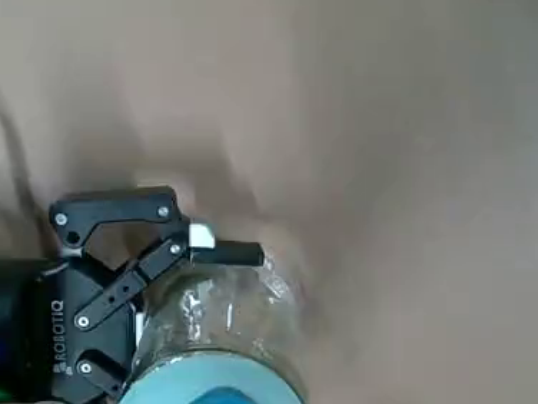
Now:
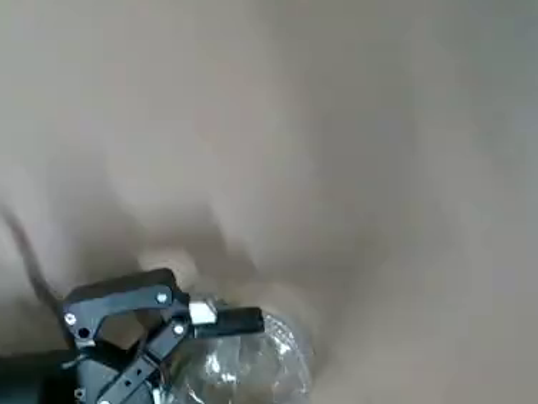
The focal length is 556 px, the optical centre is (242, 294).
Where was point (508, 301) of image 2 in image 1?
[504, 279]
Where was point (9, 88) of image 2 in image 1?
out of view
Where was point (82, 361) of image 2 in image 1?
[65, 270]
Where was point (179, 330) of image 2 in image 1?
[175, 249]
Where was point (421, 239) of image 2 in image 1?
[428, 203]
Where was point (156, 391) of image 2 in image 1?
[139, 316]
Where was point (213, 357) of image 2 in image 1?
[207, 286]
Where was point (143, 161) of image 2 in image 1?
[158, 76]
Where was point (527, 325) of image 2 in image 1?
[518, 307]
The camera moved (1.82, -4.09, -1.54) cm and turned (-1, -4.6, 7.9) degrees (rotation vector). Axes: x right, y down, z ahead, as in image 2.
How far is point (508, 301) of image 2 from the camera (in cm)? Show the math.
Same point in image 1: (504, 279)
Lens distortion: small
Corrected for the turn = (504, 279) rotated by (1, 4.6, -7.9) degrees = (556, 228)
Parallax in y = 228 - 301 = -73 px
Pixels from centre = 228 - 294 = -66 px
Depth = (focal length * move down - pixels from centre * move ahead) / parallax = (556 * (-4.09) - (-66) * (-1.54)) / (-73) = (-2274.04 - 101.64) / (-73) = -2375.68 / (-73) = 32.5 cm
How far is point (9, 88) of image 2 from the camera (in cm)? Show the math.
Same point in image 1: out of view, so can't triangulate
Depth: about 30.5 cm
